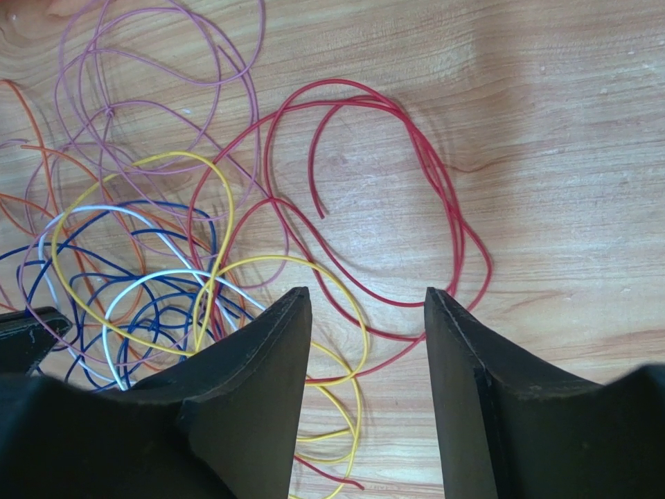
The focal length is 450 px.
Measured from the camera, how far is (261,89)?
210mm

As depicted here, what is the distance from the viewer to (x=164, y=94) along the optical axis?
22.8cm

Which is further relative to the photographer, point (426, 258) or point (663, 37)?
point (426, 258)

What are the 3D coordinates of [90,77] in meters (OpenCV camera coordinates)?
(-0.125, -0.089, 0.240)

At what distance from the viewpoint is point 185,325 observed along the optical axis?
27.6 cm

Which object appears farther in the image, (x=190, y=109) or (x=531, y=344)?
(x=190, y=109)

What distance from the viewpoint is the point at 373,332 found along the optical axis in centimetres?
23.3

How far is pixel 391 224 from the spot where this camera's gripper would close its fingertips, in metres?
0.069

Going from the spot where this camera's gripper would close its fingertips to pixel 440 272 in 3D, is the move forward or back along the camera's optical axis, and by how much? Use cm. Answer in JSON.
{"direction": "forward", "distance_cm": 6.0}

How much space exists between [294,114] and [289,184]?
33 mm

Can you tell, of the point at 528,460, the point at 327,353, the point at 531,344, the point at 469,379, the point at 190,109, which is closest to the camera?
the point at 528,460

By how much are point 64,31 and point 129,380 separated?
0.696 ft

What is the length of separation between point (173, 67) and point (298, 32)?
0.222ft

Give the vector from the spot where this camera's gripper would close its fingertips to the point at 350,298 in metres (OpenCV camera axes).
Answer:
(-0.001, 0.009, 0.082)

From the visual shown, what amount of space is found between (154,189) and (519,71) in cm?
19.2

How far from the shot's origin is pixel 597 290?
186mm

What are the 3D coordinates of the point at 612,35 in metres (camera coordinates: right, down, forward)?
(0.103, -0.079, 0.155)

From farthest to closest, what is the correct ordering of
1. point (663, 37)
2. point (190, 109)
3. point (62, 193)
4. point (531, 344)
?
1. point (62, 193)
2. point (190, 109)
3. point (531, 344)
4. point (663, 37)

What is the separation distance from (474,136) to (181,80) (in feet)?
0.468

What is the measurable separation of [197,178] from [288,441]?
6.47 inches

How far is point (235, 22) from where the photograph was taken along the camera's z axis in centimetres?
20.3

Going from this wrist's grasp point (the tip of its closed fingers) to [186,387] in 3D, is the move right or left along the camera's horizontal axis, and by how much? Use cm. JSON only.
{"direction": "left", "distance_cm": 3.4}

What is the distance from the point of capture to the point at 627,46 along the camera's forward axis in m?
0.154

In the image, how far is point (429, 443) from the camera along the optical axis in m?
0.245

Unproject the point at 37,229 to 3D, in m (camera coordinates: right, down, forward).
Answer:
(-0.184, -0.012, 0.292)

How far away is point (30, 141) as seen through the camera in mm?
270
